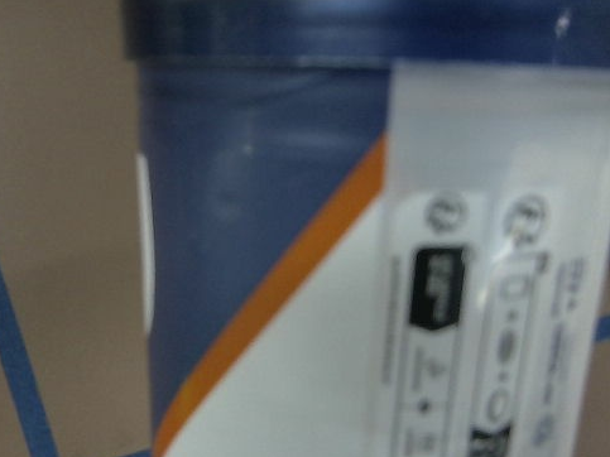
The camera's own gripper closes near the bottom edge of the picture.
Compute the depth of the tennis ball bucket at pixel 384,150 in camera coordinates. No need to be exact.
about 0.06 metres
